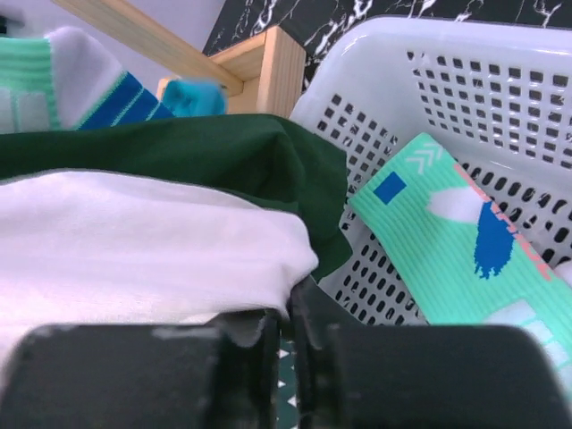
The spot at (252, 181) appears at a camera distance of 9 in.
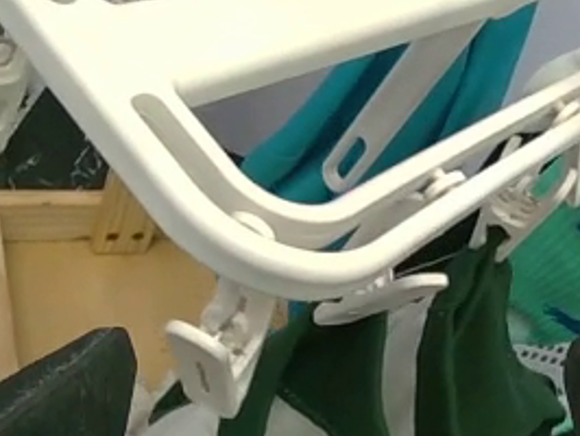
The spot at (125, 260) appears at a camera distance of 29 in.
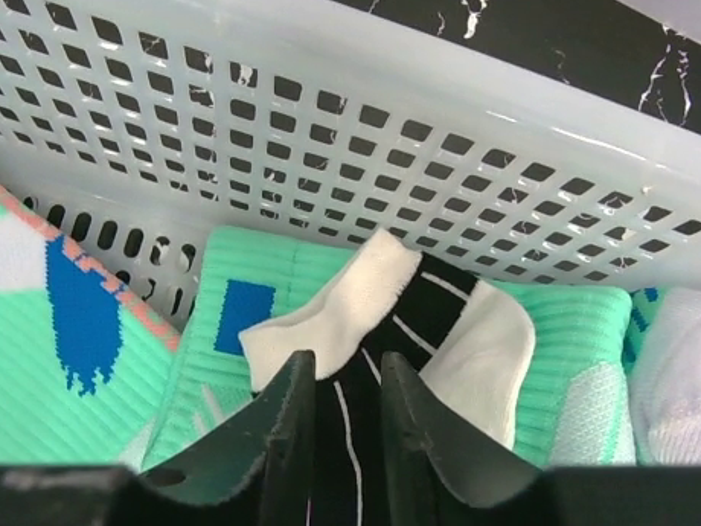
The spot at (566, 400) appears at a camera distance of 6 in.
